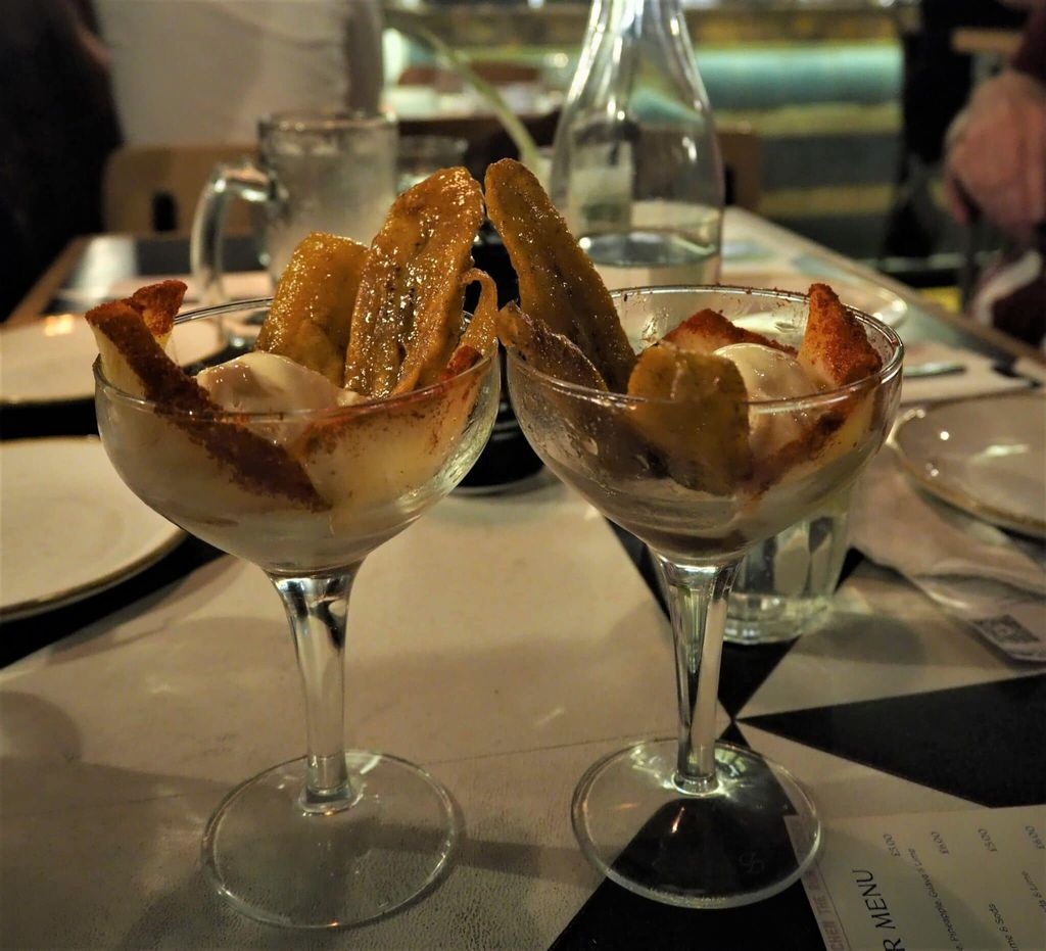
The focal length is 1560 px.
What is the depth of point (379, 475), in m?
0.369
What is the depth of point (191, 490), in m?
0.369
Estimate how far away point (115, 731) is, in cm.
44.3
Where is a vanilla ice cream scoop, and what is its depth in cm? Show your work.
Pixel: (271, 386)
Opposite edges: (196, 378), (361, 396)
Size in pixels = √((361 - 196)² + (396 - 378)²) = 166 px
True size ≈ 4.1 cm
Depth = focal length · true size / size in pixels = 1560 · 4.1 / 166 = 38.5 cm
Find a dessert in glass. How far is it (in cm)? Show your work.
Pixel: (317, 515)
Opposite edges: (312, 922), (322, 238)
Size in pixels = √((322 - 312)² + (922 - 238)²) = 684 px
True size ≈ 17.2 cm
Depth = focal length · true size / size in pixels = 1560 · 17.2 / 684 = 39.2 cm
